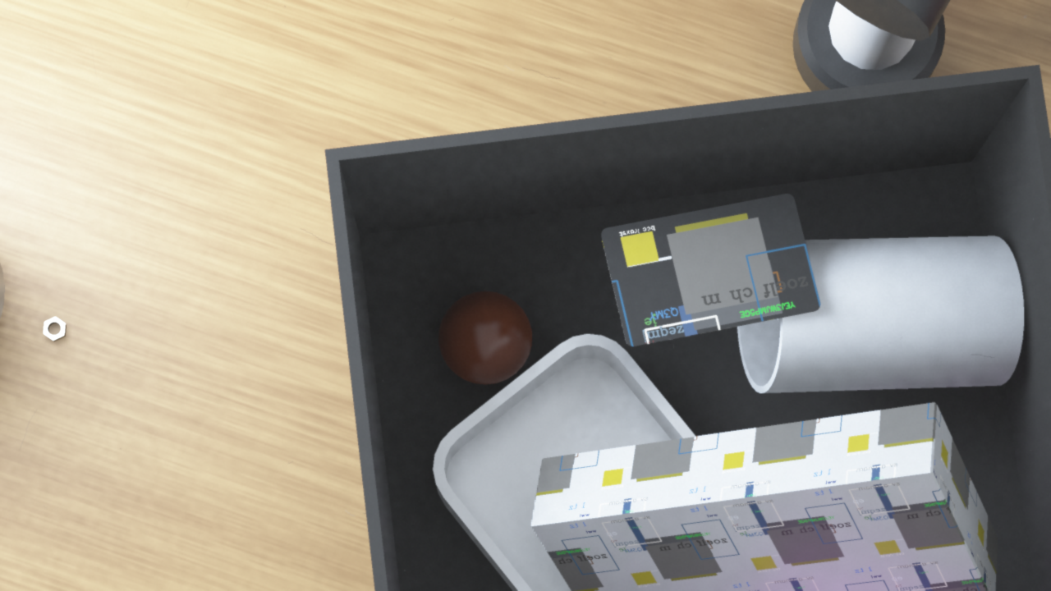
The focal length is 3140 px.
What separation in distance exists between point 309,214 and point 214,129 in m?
0.061

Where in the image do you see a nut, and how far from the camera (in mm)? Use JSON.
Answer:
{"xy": [48, 326], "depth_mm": 1457}

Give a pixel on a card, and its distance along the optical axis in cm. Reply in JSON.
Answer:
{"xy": [710, 270], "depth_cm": 134.8}

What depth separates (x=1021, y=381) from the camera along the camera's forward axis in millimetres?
1412

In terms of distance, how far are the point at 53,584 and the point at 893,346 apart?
15.77 inches

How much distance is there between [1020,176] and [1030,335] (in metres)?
0.073

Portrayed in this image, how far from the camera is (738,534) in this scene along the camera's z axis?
1.309m

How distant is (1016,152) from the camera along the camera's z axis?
135.6 centimetres

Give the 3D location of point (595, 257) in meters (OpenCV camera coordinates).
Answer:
(0.033, -0.018, 1.464)

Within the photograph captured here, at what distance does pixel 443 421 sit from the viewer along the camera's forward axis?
1451mm

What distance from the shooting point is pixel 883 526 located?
1.291 m

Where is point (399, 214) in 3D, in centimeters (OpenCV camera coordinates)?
(-5.7, -3.7, 143.0)

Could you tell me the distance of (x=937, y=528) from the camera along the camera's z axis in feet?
4.223

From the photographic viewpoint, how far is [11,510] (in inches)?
56.98

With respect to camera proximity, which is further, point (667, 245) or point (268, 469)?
point (268, 469)

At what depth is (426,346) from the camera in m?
1.457

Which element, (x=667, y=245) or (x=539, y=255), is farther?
(x=539, y=255)
